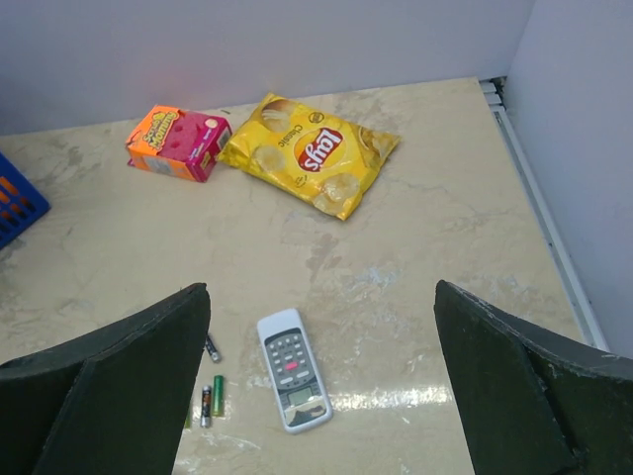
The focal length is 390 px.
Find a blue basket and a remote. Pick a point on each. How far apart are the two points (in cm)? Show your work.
Blue basket: pixel (23, 205), depth ≈ 56.5 cm
Remote: pixel (302, 398), depth ≈ 41.8 cm
Offset across the image ≈ 47.4 cm
Depth offset = 56.5 - 41.8 = 14.7 cm
Total distance = sqrt(offset across the image^2 + depth offset^2) = sqrt(47.4^2 + 14.7^2) = 49.6 cm
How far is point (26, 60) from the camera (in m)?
0.598
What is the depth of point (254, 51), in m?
0.608
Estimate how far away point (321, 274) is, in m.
0.505
